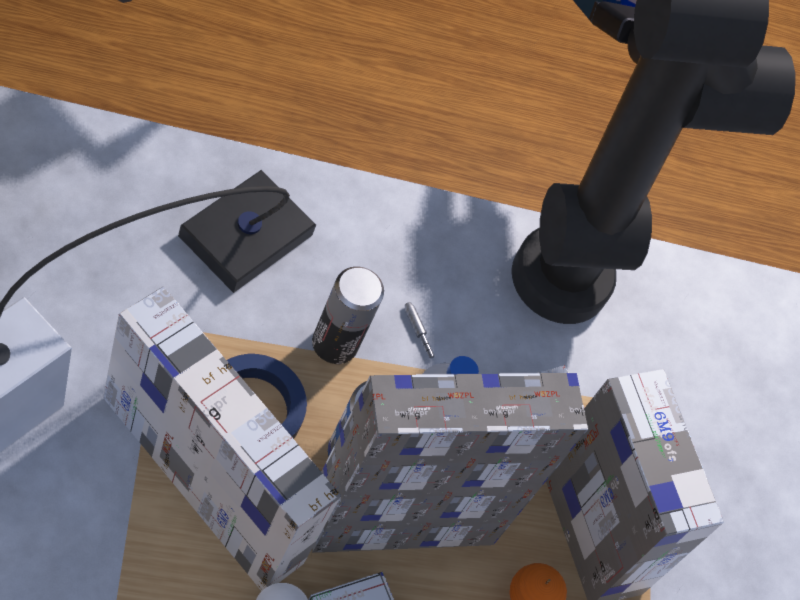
1. What depth would a depth sensor at the camera report for the box at <216, 440>?
1. 2.75 m 2. 1.51 m
2. 1.51 m
2. What depth would a depth sensor at the camera report for the plug at <418, 327>?
1. 8.45 m 2. 1.82 m 3. 18.24 m 4. 3.92 m
2. 1.82 m
3. What depth would a depth sensor at the camera report for the can at <347, 315>?
1. 1.68 m 2. 0.40 m 3. 3.45 m 4. 0.82 m
1. 1.68 m
